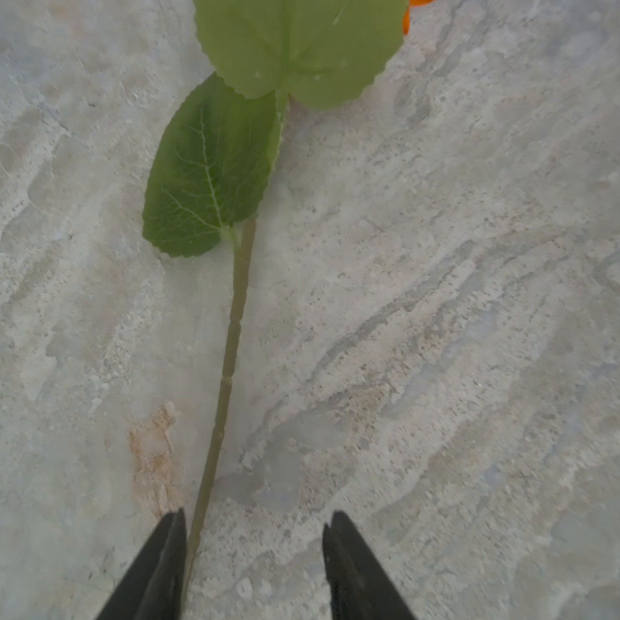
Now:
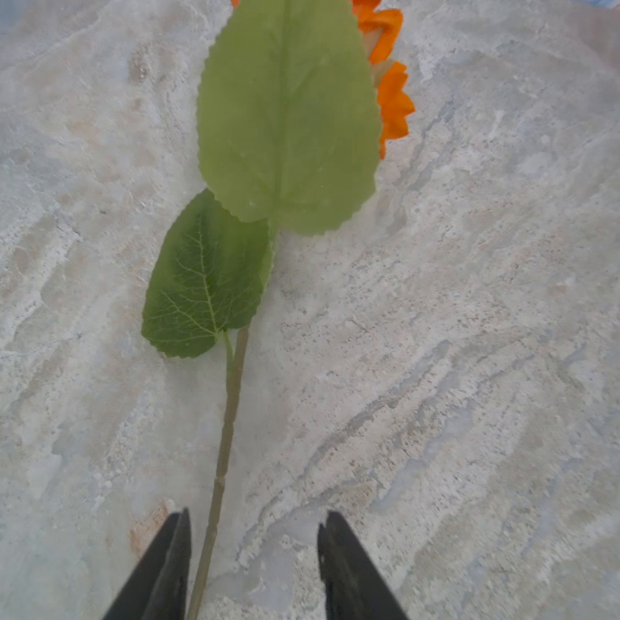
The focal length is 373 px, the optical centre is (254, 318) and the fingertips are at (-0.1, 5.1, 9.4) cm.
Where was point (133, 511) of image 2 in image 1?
[132, 413]
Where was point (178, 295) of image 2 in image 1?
[180, 190]
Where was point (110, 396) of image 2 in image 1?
[105, 298]
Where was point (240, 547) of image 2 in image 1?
[244, 449]
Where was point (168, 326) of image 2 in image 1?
[170, 225]
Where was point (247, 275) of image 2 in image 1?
[253, 156]
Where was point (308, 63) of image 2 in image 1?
out of view
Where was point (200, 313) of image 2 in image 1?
[204, 207]
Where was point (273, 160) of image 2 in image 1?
[280, 14]
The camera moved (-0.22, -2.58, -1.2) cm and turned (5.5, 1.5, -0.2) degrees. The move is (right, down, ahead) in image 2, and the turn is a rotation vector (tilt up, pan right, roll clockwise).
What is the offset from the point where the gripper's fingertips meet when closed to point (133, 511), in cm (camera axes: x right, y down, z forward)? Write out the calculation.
Same point in image 1: (132, 413)
Lens distortion: small, but non-square pixels can throw off triangulation
Depth by eye ≈ 15.4 cm
Right of the camera ≈ -5.0 cm
Down from the camera ≈ 7.5 cm
Offset = (right, down, depth) - fingertips = (-5.0, 7.5, 15.4) - (-0.1, 5.1, 9.4) = (-4.9, 2.4, 6.0) cm
Would the fingertips close on that exact spot? no
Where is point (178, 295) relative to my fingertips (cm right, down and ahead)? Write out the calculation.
Same point in image 1: (180, 190)
Lens distortion: small, but non-square pixels can throw off triangulation
Depth by eye ≈ 17.0 cm
Right of the camera = (x - centre x) · depth / focal length = (178 - 254) · 17.0 / 373 = -3.5 cm
Down from the camera = (y - centre y) · depth / focal length = (295 - 318) · 17.0 / 373 = -1.0 cm
Offset = (right, down, depth) - fingertips = (-3.5, -1.0, 17.0) - (-0.1, 5.1, 9.4) = (-3.4, -6.1, 7.6) cm
Would the fingertips close on that exact spot? no
